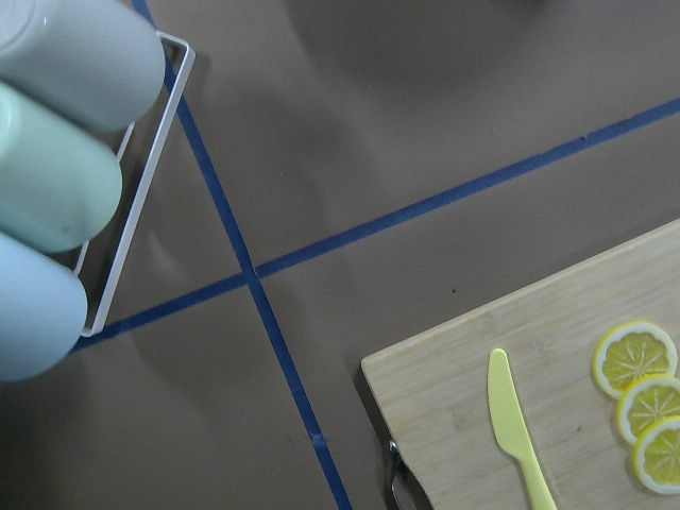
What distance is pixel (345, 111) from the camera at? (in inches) Approx. 14.4 inches
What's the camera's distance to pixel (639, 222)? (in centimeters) Approx. 36.3 centimeters
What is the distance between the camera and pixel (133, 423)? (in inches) Approx. 14.7 inches
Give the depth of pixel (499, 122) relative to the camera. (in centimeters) Approx. 36.4 centimeters
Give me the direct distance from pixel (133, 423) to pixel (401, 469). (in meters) Approx. 0.205 meters
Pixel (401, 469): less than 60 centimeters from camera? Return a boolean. True
